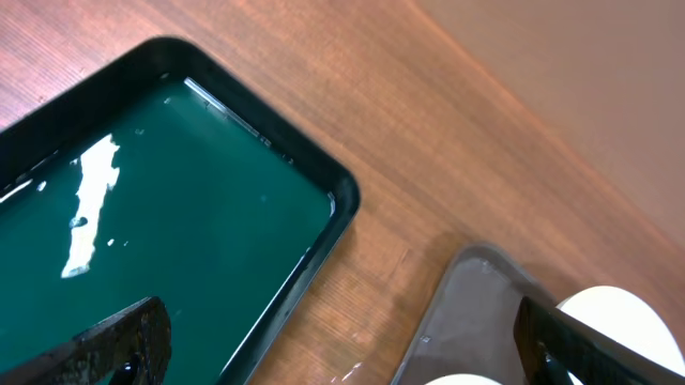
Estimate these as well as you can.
Starting from the current fingertip position, how should the arm move in the gripper frame to reach the small black tray seen at (62, 123) (cm)? A rough figure will do. Answer: 17 to the left, then 2 up, then 13 forward
